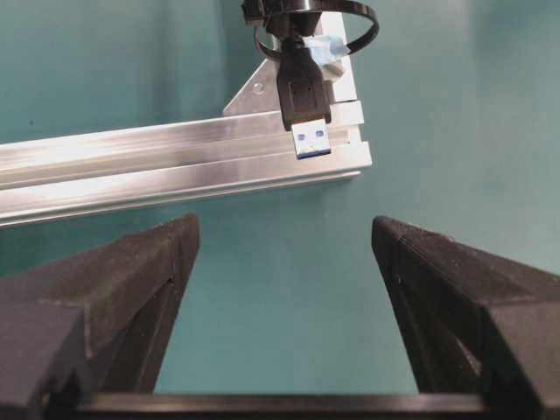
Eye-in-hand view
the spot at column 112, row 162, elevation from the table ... 3 cm
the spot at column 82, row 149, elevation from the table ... 3 cm
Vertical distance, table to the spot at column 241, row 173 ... 3 cm
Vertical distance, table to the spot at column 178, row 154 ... 3 cm
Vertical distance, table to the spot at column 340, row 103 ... 3 cm
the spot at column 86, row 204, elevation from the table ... 3 cm
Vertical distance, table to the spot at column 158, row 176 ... 3 cm
